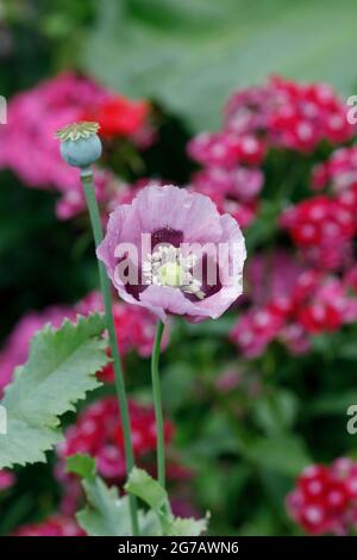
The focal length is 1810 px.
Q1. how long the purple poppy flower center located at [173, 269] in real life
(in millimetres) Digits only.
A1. 42

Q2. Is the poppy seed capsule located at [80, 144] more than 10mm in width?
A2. yes

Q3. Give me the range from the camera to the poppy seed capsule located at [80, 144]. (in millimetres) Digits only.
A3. 1118

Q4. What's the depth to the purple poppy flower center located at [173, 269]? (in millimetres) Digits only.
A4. 1127

